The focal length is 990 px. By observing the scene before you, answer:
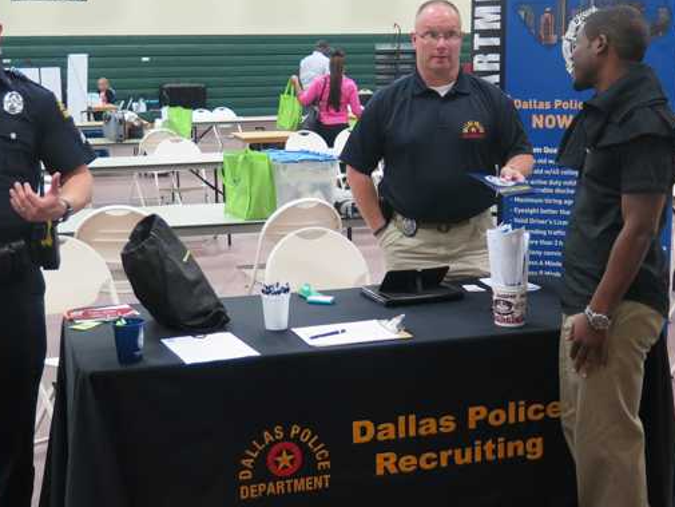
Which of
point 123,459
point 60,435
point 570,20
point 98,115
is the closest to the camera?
point 123,459

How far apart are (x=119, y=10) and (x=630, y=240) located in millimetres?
13280

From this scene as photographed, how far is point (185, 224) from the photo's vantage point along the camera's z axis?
5.16 metres

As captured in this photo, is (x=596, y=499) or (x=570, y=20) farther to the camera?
(x=570, y=20)

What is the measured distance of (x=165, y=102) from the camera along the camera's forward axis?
1309cm

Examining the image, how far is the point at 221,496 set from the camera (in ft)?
8.98

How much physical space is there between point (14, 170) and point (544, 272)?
2507mm

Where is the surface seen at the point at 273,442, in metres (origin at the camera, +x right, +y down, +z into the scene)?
(-0.18, 0.52, 2.76)

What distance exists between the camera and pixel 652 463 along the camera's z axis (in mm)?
3057

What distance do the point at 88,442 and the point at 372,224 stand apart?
58.7 inches

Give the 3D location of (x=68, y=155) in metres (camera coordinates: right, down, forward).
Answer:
(-0.78, -0.28, 2.87)

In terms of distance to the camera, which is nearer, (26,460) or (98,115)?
(26,460)

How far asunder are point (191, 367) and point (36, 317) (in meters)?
0.52

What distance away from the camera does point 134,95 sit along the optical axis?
1484 centimetres

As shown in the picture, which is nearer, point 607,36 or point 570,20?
point 607,36

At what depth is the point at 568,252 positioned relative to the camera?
274 centimetres

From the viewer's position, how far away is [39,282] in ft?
9.30

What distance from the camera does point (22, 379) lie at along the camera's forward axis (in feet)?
9.24

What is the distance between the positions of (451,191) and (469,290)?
1.22 feet

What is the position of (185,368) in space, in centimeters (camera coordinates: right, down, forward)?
(-40, 30, 261)

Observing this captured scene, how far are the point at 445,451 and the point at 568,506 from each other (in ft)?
1.59

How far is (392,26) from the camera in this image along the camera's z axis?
15.9 metres

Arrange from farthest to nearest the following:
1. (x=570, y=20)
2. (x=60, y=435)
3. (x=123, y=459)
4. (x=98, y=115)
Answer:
(x=98, y=115) > (x=570, y=20) > (x=60, y=435) > (x=123, y=459)
